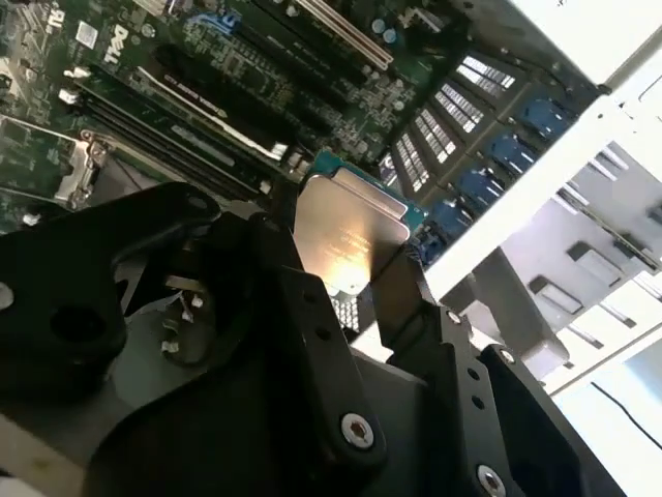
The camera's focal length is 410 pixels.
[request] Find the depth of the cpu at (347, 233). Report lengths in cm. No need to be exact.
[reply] About 14 centimetres.
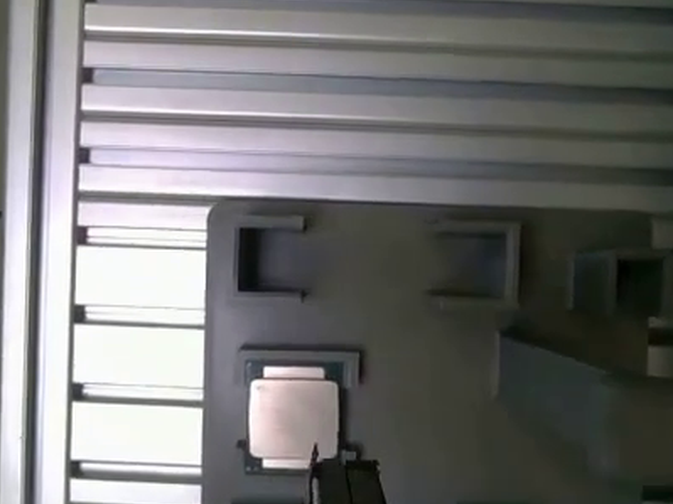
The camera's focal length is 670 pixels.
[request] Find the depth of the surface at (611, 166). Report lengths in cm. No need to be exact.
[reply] About 34 centimetres.
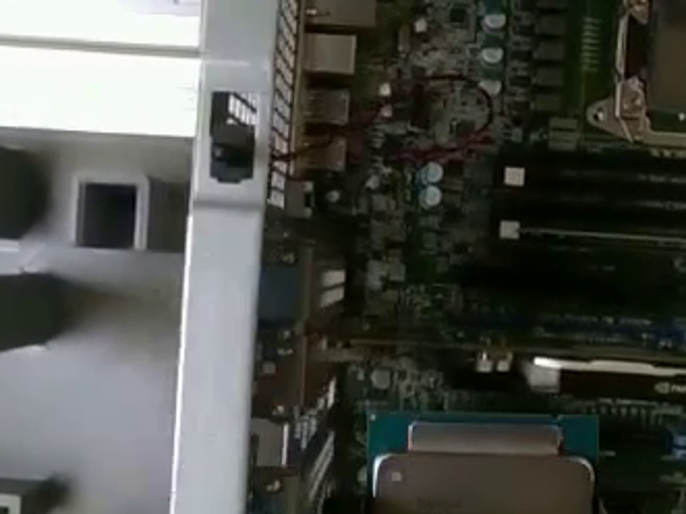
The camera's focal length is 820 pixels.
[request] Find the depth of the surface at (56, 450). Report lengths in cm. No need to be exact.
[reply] About 36 centimetres.
